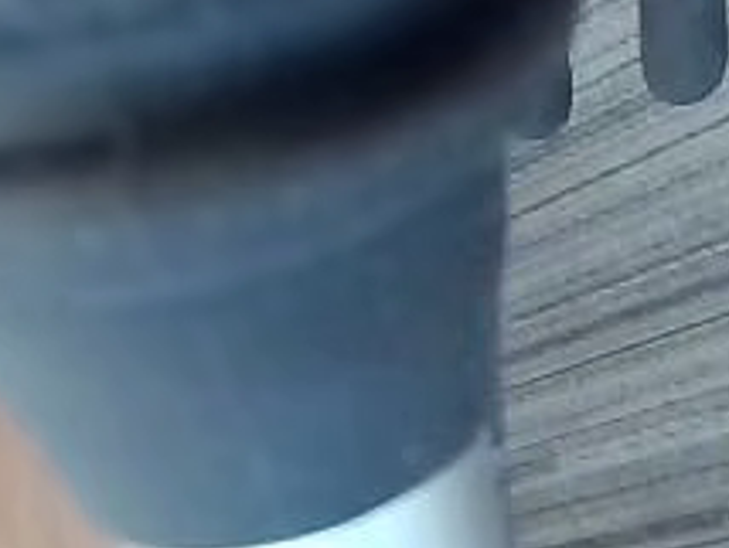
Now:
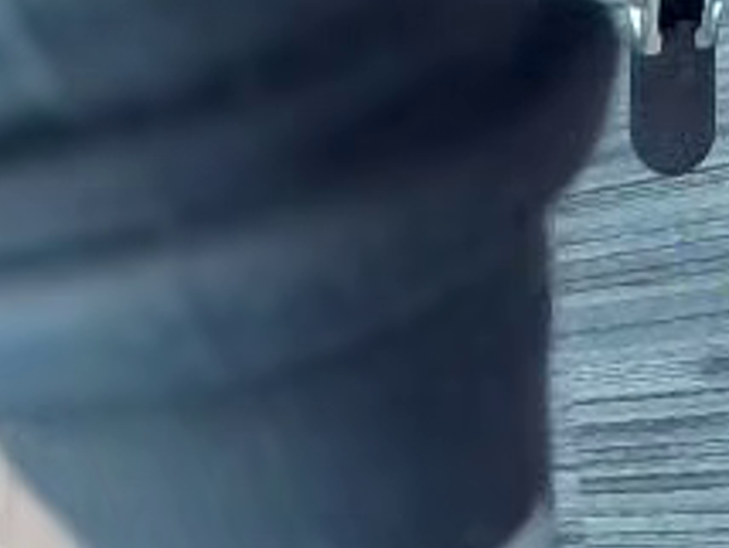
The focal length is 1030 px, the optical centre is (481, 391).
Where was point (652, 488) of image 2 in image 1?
out of view
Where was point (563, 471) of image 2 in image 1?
out of view
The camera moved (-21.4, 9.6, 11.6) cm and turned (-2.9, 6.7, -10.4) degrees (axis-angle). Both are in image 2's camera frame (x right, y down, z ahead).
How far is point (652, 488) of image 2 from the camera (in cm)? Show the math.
Same point in image 1: out of view, so can't triangulate
Depth by eye ≈ 64.4 cm
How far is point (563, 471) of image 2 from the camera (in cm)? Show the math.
Same point in image 1: out of view, so can't triangulate
Depth by eye ≈ 67.1 cm
